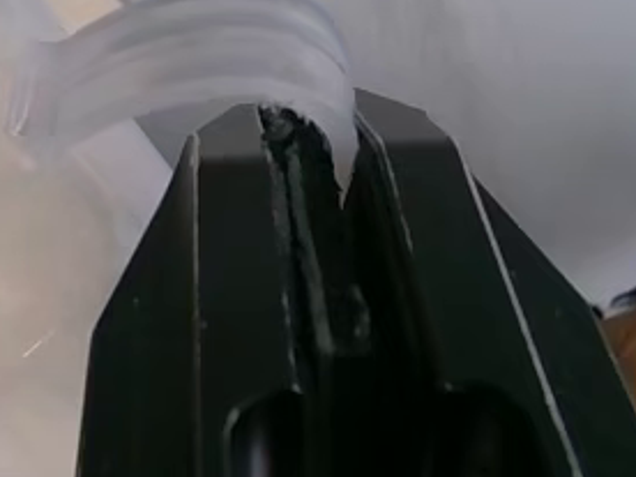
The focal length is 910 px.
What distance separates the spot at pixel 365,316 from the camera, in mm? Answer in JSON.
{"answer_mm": 66}
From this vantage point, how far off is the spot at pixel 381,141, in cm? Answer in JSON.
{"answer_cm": 7.3}
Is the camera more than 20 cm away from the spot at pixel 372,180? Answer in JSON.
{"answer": false}
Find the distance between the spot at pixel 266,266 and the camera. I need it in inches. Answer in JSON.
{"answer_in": 2.5}
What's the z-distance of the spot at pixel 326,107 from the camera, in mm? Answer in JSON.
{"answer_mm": 78}
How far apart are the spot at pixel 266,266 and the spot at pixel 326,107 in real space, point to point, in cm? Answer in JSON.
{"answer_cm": 2.0}
